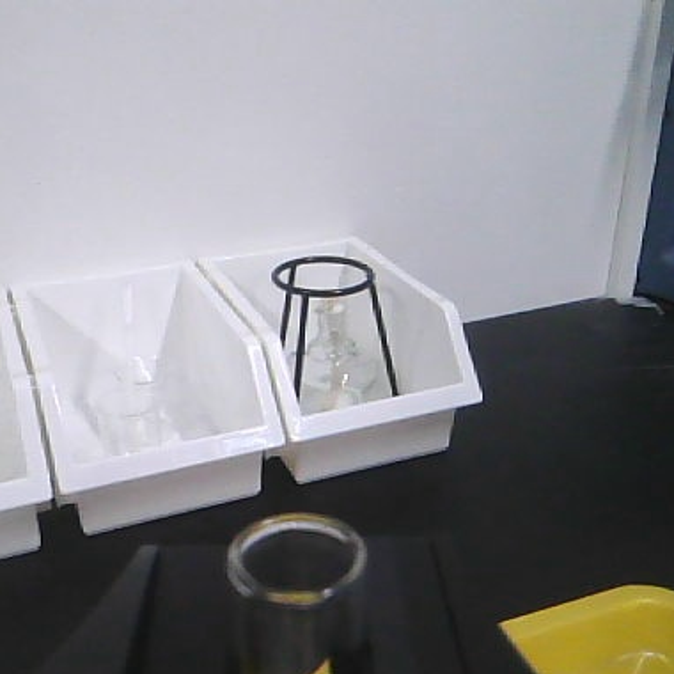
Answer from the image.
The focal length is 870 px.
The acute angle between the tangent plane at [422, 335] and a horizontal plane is 84 deg.
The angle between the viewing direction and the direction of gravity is 66 deg.
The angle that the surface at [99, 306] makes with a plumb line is 6 deg.
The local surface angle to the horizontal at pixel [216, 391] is 81 deg.
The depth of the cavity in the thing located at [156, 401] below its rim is 105 millimetres.
